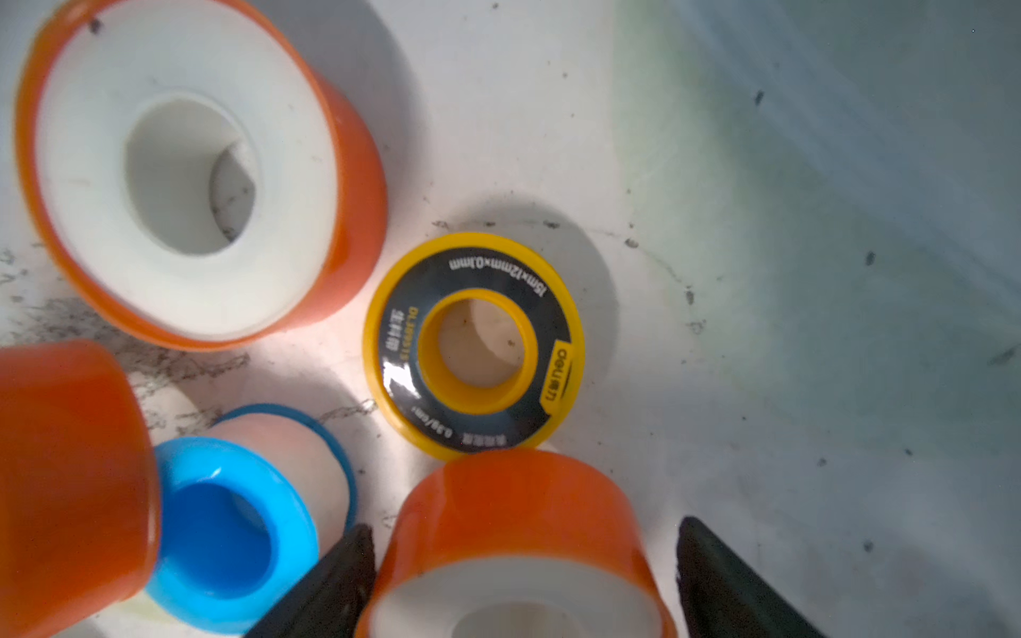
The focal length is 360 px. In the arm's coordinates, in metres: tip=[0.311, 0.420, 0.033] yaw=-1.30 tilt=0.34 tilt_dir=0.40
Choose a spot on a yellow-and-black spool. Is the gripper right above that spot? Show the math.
Yellow-and-black spool: pixel (474, 345)
Where the gripper would land: (520, 493)
Error right in the image ≈ -0.014 m
Error up in the image ≈ 0.044 m
Image right, in the arm's axes = (cos(yaw), sin(yaw)) = (cos(-1.30), sin(-1.30)) = (0.267, -0.964)
Image up, in the arm's axes = (-sin(yaw), cos(yaw)) = (0.964, 0.267)
Move = error right × image right + error up × image up = -0.014 × (0.267, -0.964) + 0.044 × (0.964, 0.267) = (0.039, 0.025) m
New position = tip + move = (0.311, 0.420) + (0.039, 0.025) = (0.350, 0.445) m
Length of the move = √(0.039² + 0.025²) = 0.046 m
Lined up (within 0.02 m)? 0.046 ≥ 0.02, so no
